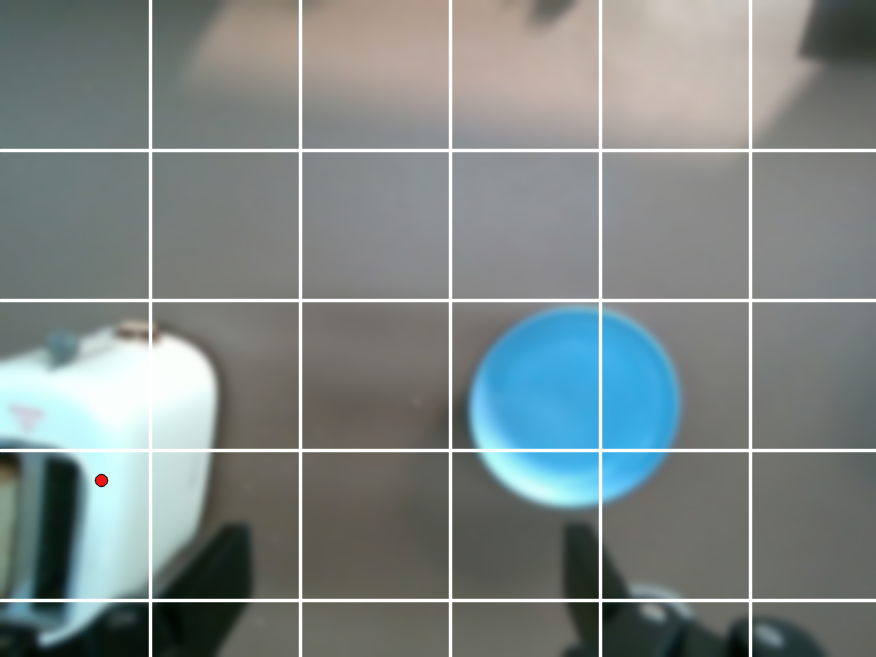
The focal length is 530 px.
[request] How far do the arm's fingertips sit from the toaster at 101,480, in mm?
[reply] ~317 mm.
